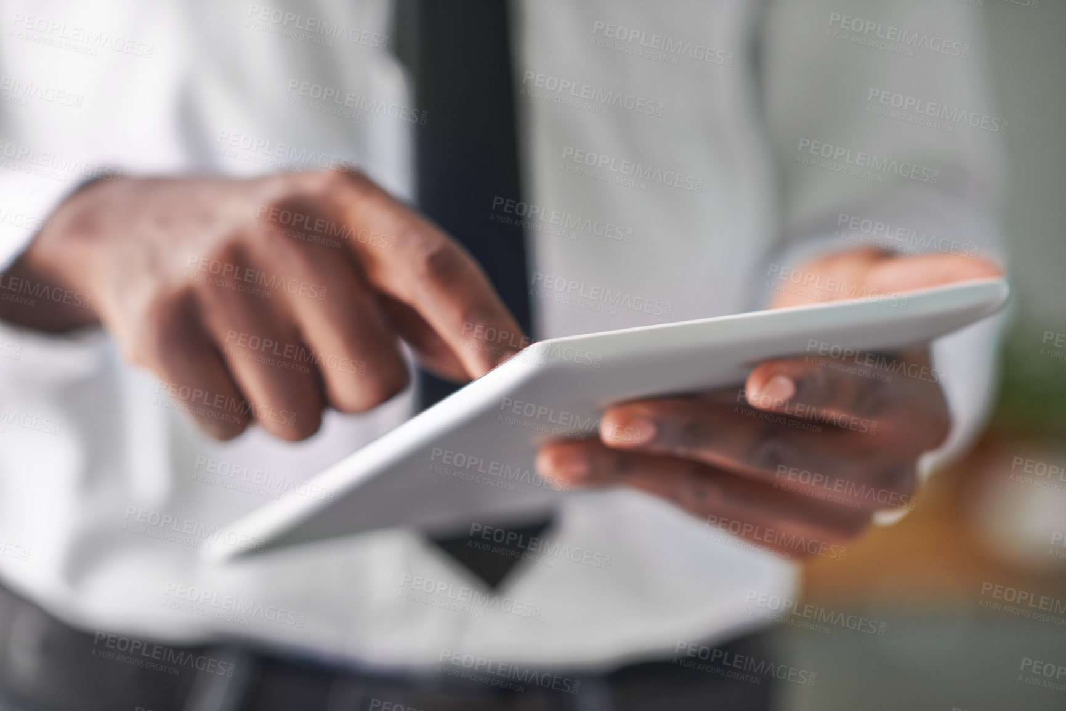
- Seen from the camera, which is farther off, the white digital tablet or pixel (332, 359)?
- pixel (332, 359)
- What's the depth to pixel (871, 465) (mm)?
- 340 mm
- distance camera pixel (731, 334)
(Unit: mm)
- 211 mm
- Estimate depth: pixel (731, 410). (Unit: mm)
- 289 mm
